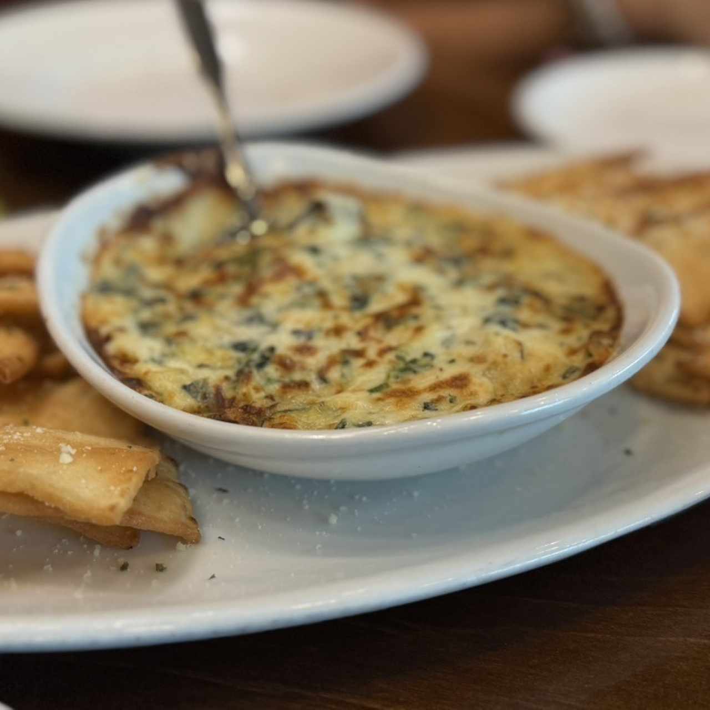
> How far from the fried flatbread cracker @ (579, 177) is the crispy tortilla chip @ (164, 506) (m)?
0.232 meters
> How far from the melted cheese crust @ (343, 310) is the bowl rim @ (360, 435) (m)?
0.071 meters
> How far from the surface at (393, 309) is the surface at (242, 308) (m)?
0.044 meters
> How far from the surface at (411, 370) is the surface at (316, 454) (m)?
0.042 meters
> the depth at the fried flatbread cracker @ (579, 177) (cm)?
46.0 centimeters
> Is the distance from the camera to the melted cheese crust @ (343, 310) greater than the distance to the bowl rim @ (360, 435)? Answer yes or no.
Yes
